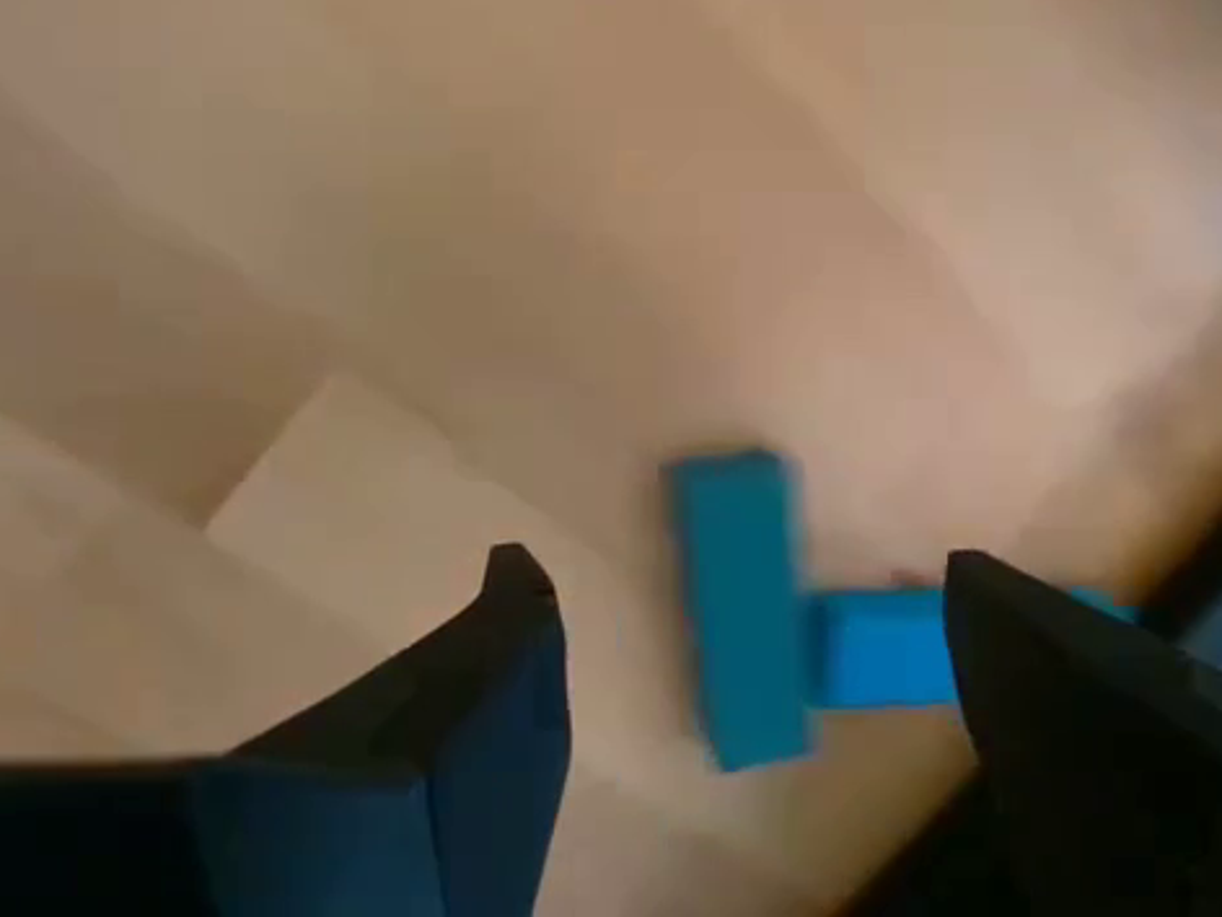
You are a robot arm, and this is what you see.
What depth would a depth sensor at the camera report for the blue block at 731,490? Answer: approx. 17.7 centimeters
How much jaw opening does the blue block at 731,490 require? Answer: approx. 2.6 centimeters
